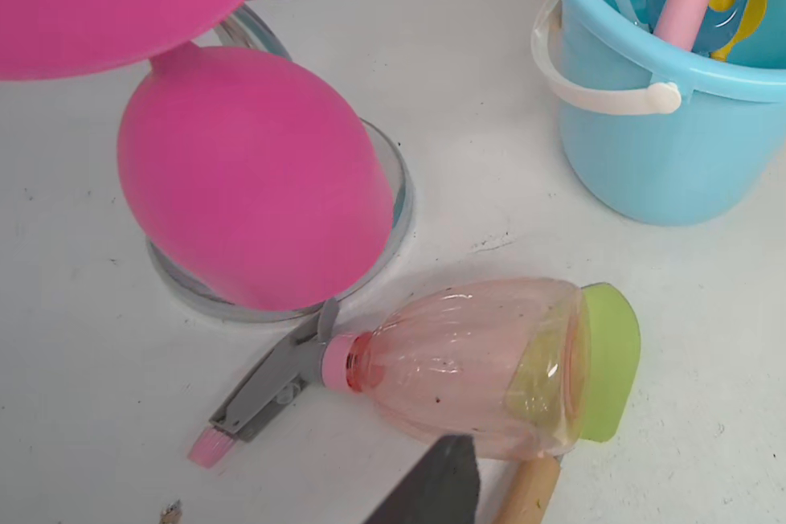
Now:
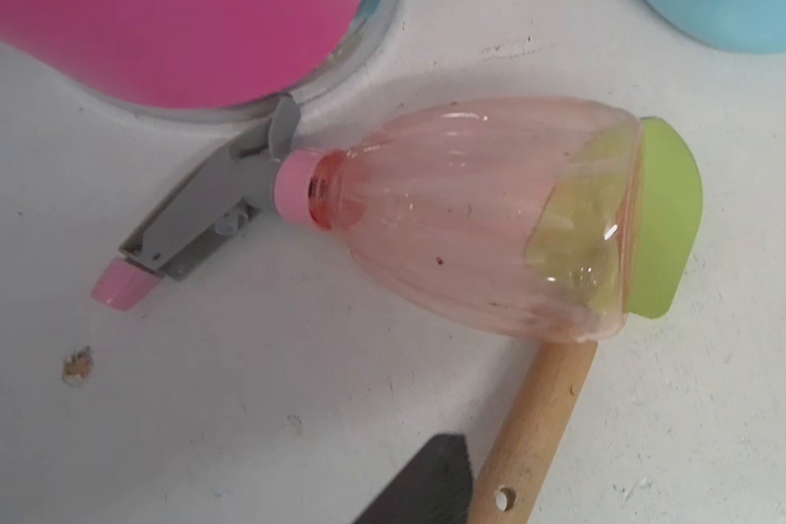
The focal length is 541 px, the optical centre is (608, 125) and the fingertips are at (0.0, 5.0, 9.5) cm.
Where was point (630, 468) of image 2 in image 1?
out of view
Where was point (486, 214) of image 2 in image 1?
[472, 367]
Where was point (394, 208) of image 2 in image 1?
[406, 371]
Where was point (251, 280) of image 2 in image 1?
[300, 438]
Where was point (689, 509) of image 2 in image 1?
out of view
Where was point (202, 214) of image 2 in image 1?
[269, 388]
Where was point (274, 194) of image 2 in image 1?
[321, 368]
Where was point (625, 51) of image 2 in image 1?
[580, 235]
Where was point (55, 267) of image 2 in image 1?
[159, 439]
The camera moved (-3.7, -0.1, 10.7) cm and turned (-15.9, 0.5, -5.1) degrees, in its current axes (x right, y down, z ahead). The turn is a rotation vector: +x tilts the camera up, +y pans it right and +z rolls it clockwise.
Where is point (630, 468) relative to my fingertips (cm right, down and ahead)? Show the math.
Match in image 1: out of view, so can't triangulate
Estimated depth ≈ 23.2 cm
Right of the camera ≈ 0.9 cm
Down from the camera ≈ 13.8 cm
Offset = (right, down, depth) - fingertips = (0.9, 13.8, 23.2) - (0.0, 5.0, 9.5) = (0.9, 8.8, 13.7) cm
If I closed now, would that point be between the fingertips? no
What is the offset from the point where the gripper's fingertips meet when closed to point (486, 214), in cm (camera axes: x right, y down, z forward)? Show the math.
Match in image 1: (472, 367)
Lens distortion: small, but non-square pixels can throw off triangulation
Estimated depth ≈ 18.8 cm
Right of the camera ≈ -4.3 cm
Down from the camera ≈ 2.9 cm
Offset = (right, down, depth) - fingertips = (-4.3, 2.9, 18.8) - (0.0, 5.0, 9.5) = (-4.3, -2.1, 9.3) cm
If I closed now, would that point be between the fingertips? no
